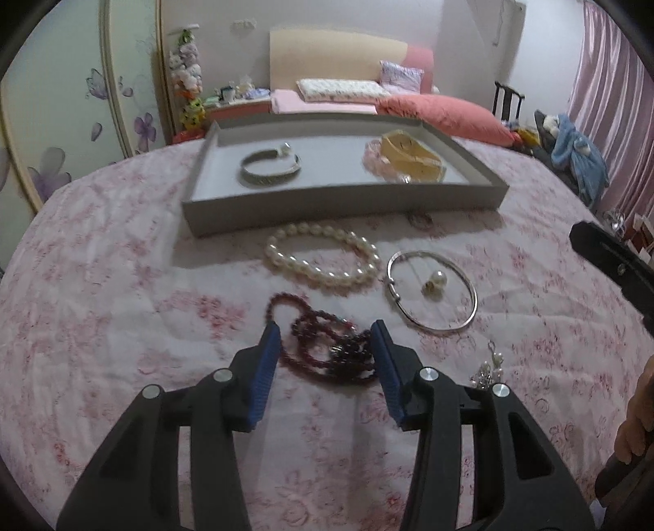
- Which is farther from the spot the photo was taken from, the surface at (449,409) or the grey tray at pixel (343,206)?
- the grey tray at pixel (343,206)
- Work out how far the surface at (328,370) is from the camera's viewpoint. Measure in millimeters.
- 126 millimetres
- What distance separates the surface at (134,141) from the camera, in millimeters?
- 1030 millimetres
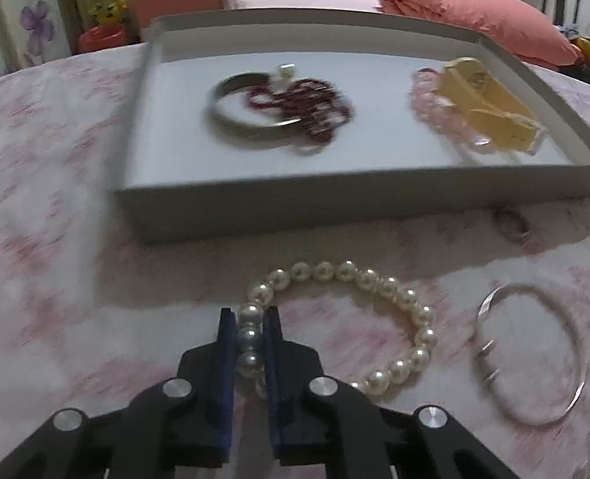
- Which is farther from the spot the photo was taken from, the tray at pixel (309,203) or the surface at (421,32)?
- the surface at (421,32)
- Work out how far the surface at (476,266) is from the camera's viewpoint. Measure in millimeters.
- 155 millimetres
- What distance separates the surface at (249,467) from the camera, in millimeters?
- 98 millimetres
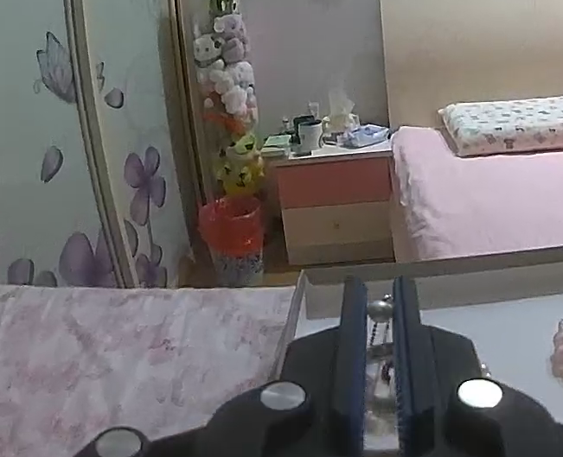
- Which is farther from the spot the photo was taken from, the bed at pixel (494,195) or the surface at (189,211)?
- the surface at (189,211)
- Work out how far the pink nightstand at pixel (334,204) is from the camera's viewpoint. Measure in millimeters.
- 2035 millimetres
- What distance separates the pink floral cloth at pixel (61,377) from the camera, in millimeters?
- 387 millimetres
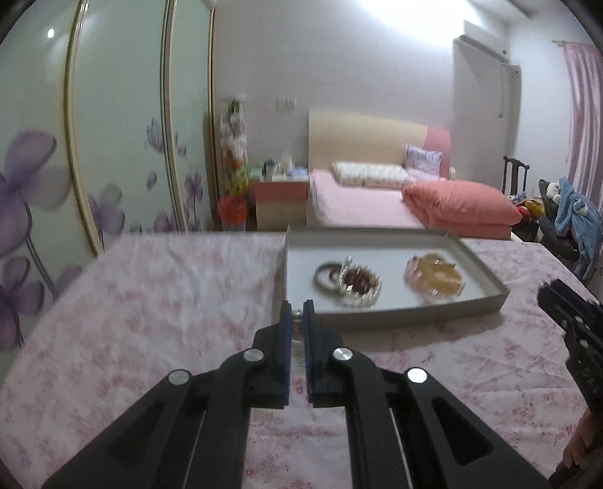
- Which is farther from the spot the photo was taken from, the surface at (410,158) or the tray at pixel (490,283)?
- the surface at (410,158)
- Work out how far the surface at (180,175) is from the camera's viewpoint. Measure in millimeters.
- 1423 millimetres
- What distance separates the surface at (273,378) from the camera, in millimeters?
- 67 millimetres
